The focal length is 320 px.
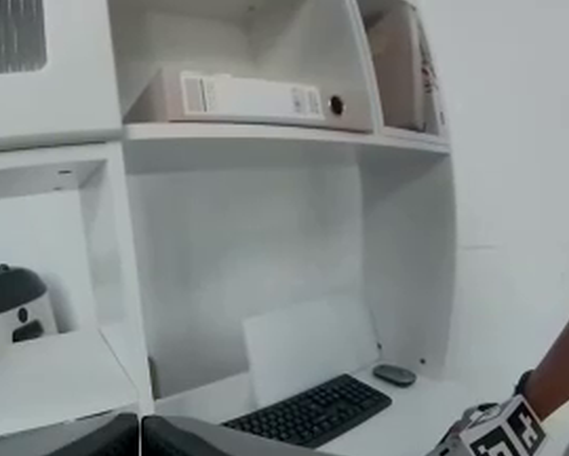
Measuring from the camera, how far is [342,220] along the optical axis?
93.8 cm

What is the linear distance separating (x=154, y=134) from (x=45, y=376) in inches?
11.84

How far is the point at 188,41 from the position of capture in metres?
0.56

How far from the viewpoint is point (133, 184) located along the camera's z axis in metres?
0.56

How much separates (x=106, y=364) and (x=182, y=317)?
0.34 metres

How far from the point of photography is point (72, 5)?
0.696 feet

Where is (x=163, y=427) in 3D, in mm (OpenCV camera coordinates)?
(-33, 64, 85)

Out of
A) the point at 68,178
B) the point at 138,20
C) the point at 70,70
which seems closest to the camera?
the point at 70,70

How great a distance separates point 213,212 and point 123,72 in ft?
1.12

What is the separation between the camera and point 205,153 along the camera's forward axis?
41.1 centimetres

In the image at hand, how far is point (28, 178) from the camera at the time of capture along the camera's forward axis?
9.73 inches

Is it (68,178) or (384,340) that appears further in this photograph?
(384,340)

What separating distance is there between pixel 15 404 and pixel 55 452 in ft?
0.89

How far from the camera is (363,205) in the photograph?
0.91 meters

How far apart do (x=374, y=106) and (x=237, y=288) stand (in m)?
0.47

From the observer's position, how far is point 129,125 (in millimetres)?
263

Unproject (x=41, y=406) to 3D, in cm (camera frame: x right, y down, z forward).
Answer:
(-21.5, 17.5, 21.2)

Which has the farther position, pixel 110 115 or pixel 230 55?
pixel 230 55

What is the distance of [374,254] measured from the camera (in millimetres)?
901

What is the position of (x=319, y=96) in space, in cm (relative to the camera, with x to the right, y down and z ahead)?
(5.1, -16.7, 42.5)

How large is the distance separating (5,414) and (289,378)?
1.924ft

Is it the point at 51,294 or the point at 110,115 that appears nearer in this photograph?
the point at 110,115

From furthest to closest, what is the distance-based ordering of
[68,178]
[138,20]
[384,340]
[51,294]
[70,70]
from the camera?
1. [51,294]
2. [384,340]
3. [138,20]
4. [68,178]
5. [70,70]
